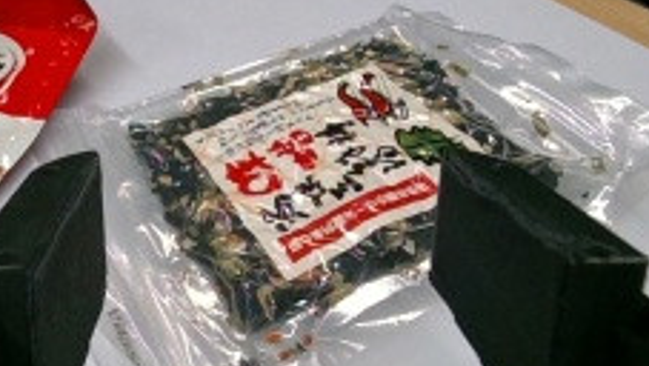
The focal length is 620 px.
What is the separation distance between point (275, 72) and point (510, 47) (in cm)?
13.0

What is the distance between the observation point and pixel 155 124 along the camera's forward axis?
1.040 feet

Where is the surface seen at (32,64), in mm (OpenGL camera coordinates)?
(-168, 68, -335)

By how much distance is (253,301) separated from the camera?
0.249m

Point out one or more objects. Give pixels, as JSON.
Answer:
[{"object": "clear seaweed bag", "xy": [330, 164]}]

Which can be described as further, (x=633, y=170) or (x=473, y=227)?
(x=633, y=170)

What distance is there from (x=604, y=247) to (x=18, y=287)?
6.5cm

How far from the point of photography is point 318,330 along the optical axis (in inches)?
9.57

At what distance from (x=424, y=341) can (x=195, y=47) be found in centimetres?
22.5

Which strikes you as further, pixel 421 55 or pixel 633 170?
pixel 421 55

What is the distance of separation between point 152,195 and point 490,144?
0.163 meters

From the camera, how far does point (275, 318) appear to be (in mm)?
245

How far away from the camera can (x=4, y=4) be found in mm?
355

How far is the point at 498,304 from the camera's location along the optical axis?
0.288ft

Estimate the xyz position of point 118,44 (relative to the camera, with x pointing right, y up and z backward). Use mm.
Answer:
(-131, 89, -379)

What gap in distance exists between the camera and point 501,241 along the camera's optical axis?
0.086m

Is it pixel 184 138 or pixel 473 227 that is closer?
pixel 473 227

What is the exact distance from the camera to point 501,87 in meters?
0.345
